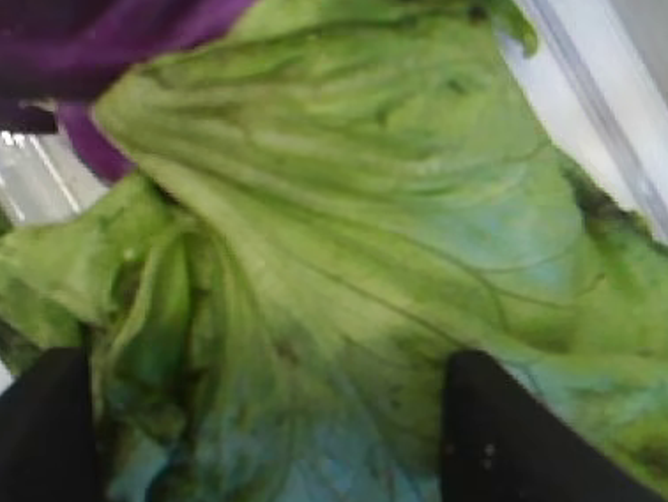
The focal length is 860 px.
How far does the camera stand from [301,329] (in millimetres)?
115

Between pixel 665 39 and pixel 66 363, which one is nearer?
pixel 66 363

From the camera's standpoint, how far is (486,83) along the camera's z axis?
4.87 inches

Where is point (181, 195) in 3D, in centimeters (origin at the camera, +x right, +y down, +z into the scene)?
(-2.1, -0.8, 11.6)

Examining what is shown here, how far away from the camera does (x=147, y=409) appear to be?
0.370 feet

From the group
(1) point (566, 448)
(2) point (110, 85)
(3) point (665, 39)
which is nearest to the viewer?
(1) point (566, 448)

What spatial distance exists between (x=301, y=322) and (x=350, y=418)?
0.014 metres

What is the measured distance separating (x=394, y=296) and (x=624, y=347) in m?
0.038

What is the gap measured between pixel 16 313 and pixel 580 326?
8.2 centimetres

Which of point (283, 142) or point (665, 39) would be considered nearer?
point (283, 142)

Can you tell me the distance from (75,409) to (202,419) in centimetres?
1.7

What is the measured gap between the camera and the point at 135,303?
4.44 inches

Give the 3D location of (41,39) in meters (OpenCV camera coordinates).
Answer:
(-0.039, -0.028, 0.112)

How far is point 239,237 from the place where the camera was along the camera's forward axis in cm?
11.6

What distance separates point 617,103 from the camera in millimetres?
154

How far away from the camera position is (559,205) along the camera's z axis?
0.417ft

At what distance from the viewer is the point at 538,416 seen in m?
0.100

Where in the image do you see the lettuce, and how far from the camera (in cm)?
(371, 310), 11.7 cm
